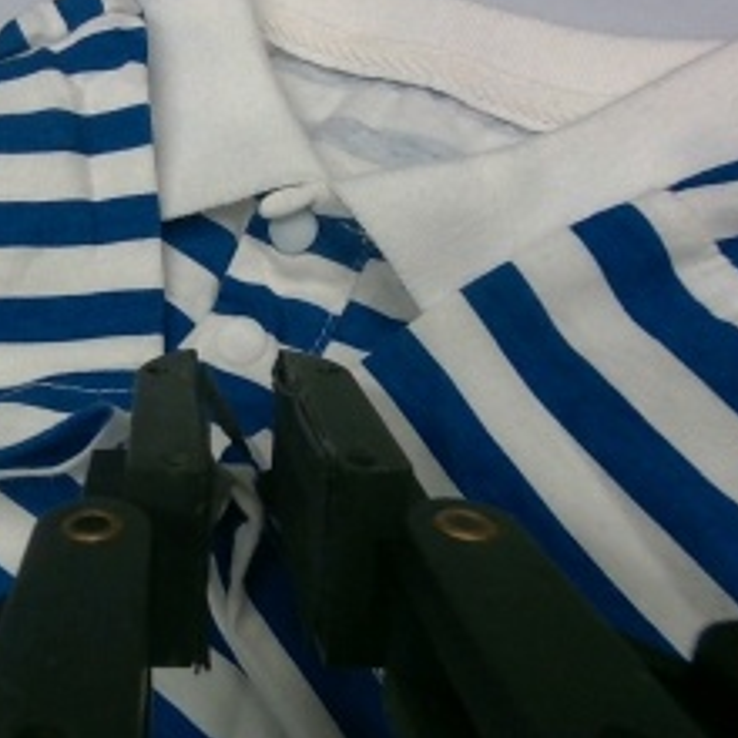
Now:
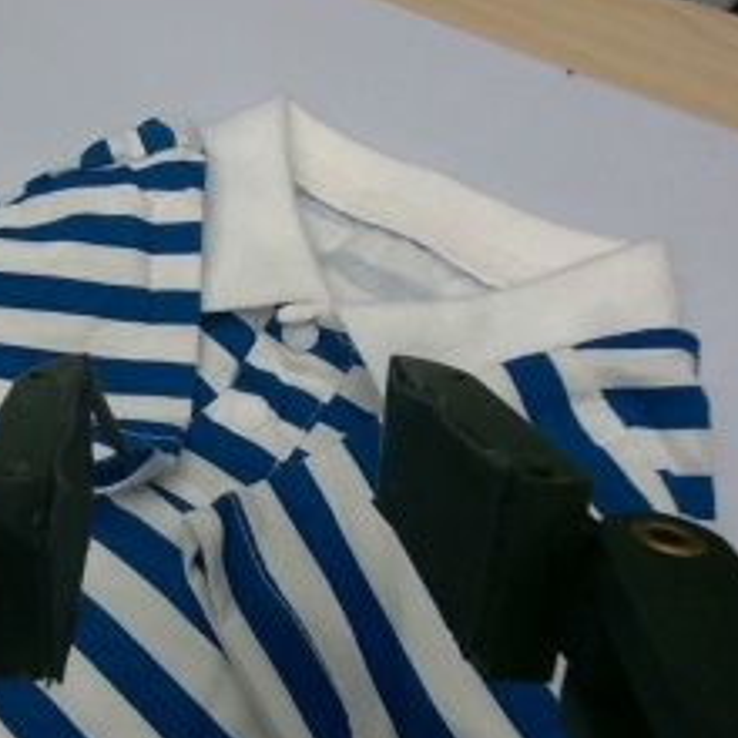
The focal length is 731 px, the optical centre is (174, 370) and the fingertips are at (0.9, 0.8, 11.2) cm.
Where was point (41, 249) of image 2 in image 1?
out of view
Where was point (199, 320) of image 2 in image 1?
[160, 231]
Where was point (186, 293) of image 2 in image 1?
[138, 198]
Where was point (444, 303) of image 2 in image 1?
[480, 159]
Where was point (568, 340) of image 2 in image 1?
[659, 182]
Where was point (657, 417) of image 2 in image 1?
out of view
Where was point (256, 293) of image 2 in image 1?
[230, 184]
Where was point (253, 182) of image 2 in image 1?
[211, 47]
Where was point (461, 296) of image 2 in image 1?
[501, 148]
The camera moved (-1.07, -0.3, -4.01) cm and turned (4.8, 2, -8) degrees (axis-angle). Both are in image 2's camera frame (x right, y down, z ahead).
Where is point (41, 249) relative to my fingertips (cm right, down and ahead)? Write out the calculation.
Same point in image 1: out of view, so can't triangulate
Depth ≈ 18.4 cm
Right of the camera = (x - centre x) * depth / focal length = (41 - 174) * 18.4 / 731 = -3.3 cm
Down from the camera = (y - centre y) * depth / focal length = (249 - 370) * 18.4 / 731 = -3.0 cm
From the fingertips = (right, down, depth) - fingertips = (-3.3, -3.0, 18.4) - (0.9, 0.8, 11.2) = (-4.2, -3.8, 7.2) cm
Between the fingers? no
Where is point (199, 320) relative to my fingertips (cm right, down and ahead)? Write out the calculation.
Same point in image 1: (160, 231)
Lens distortion: small
With the camera's turn undone = (160, 231) rotated by (-4.8, -2, 8) degrees = (150, 291)
Parallax in x = 150 - 199 = -49 px
Pixels from centre = 150 - 174 = -24 px
Depth = (focal length * move right - pixels from centre * move ahead) / parallax = (731 * (-1.07) - (-24) * (-4.01)) / (-49) = (-782.17 - 96.24) / (-49) = -878.41 / (-49) = 17.9 cm
Right of the camera = (x - centre x) * depth / focal length = (199 - 174) * 17.9 / 731 = 0.6 cm
Down from the camera = (y - centre y) * depth / focal length = (320 - 370) * 17.9 / 731 = -1.2 cm
From the fingertips = (right, down, depth) - fingertips = (0.6, -1.2, 17.9) - (0.9, 0.8, 11.2) = (-0.3, -2.0, 6.7) cm
Between the fingers? no
